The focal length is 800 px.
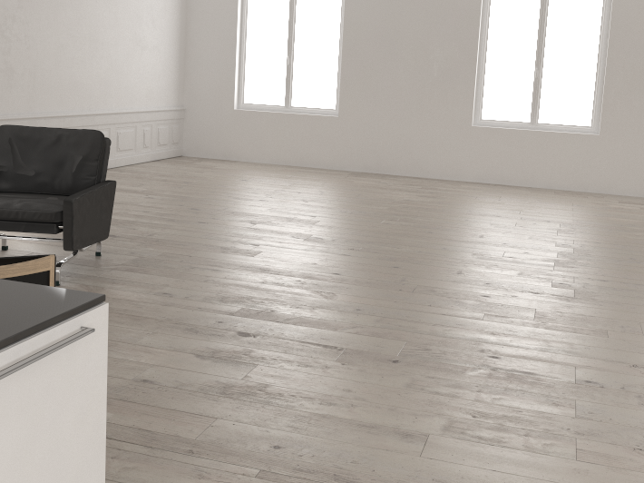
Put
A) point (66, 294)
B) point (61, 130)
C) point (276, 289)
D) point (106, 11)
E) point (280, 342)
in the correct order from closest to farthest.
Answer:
point (66, 294), point (280, 342), point (276, 289), point (61, 130), point (106, 11)

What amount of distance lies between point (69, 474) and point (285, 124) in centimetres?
1084

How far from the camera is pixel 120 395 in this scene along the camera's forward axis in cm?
364

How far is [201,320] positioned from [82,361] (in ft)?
9.12

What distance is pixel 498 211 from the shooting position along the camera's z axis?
30.3 ft

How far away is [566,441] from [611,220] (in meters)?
6.20

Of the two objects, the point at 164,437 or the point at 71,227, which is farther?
the point at 71,227

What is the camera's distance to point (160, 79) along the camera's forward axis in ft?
39.9

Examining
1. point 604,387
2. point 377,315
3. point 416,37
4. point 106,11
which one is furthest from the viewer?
point 416,37

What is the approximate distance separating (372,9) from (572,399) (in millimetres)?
9001

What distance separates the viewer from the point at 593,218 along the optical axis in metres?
9.14

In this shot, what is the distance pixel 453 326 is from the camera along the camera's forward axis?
4.89m

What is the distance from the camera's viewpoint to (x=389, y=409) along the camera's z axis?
11.9 feet

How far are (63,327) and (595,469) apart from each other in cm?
223

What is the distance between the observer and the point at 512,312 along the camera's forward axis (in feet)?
17.2

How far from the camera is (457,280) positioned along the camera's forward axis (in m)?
5.98

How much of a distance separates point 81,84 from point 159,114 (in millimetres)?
2085

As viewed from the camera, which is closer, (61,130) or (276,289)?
(276,289)

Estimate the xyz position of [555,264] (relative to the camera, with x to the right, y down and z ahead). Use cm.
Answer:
(194, 19, 669)

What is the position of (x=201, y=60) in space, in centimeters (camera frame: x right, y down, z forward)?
(-194, -292, 1277)

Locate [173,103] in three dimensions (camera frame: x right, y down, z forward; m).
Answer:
(-2.37, -2.19, 12.67)

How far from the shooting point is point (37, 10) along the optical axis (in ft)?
30.2

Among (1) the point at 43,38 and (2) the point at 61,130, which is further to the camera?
(1) the point at 43,38
